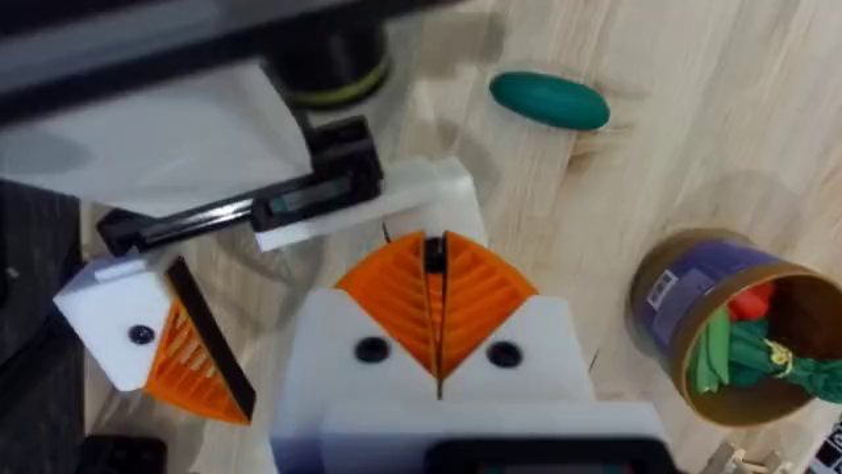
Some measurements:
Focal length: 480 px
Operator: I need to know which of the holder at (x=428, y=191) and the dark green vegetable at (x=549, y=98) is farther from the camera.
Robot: The dark green vegetable
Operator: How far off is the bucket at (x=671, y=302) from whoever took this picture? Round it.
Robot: 37 centimeters
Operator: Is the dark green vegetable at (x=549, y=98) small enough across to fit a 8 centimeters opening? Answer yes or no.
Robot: Yes
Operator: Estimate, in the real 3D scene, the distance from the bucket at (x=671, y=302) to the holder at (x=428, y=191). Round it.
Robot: 28 centimeters
